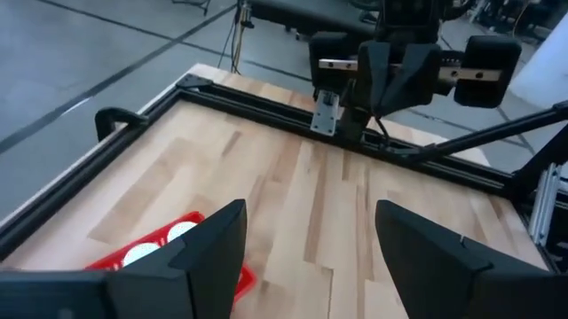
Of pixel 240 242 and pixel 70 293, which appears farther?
pixel 240 242

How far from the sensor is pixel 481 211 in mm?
549

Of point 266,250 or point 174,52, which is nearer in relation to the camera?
point 266,250

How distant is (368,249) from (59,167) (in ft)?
5.350

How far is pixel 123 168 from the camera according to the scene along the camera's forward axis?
0.433m

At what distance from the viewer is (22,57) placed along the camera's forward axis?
2083 mm

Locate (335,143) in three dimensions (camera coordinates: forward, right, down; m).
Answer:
(0.599, 0.103, -0.039)

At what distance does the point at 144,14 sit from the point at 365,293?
146.23 inches

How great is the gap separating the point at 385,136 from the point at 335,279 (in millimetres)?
361

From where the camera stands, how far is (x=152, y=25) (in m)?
2.972

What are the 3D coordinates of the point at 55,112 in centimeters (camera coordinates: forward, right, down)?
(173.0, -140.7, -30.8)

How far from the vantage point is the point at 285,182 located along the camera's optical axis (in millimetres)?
490

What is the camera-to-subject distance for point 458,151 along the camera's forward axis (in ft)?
1.810

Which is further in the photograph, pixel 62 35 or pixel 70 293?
pixel 62 35

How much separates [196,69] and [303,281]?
57.0cm

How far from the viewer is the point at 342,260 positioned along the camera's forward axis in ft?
1.315

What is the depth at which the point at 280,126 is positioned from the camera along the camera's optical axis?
23.52 inches

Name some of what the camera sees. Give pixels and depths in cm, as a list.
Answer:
- basket [153,237]: 30.4 cm
